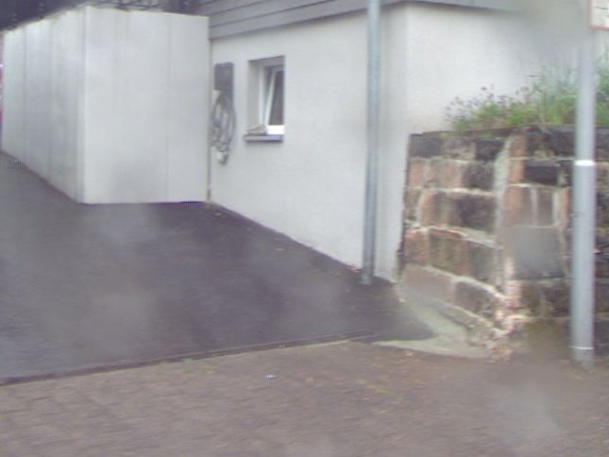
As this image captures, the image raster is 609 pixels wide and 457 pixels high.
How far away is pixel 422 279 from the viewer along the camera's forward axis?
275 inches

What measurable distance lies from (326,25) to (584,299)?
126 inches

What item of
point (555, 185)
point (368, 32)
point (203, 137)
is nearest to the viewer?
point (555, 185)

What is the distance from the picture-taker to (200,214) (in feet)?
32.3

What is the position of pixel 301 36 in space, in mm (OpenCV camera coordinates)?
(-37, -1678, 8355)

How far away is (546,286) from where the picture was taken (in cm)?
608

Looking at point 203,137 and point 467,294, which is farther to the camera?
point 203,137

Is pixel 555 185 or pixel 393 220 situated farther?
pixel 393 220

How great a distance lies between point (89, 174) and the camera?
9.33 metres

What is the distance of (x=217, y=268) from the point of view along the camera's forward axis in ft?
32.0

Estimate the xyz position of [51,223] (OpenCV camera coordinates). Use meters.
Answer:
(-2.74, -0.05, 9.88)

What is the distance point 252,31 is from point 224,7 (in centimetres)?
55

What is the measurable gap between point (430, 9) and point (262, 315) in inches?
123

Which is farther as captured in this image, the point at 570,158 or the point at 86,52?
the point at 86,52

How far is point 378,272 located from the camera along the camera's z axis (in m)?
7.66

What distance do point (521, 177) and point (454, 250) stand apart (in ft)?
2.42

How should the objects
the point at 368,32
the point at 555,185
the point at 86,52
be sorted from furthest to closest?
the point at 86,52 → the point at 368,32 → the point at 555,185

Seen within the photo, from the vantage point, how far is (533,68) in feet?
25.2

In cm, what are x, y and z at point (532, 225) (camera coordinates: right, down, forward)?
(146, -3, 618)

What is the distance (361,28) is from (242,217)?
7.80 ft

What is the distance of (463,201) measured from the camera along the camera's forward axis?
6.54 m

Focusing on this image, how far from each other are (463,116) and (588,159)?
137 centimetres

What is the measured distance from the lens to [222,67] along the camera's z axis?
960 cm
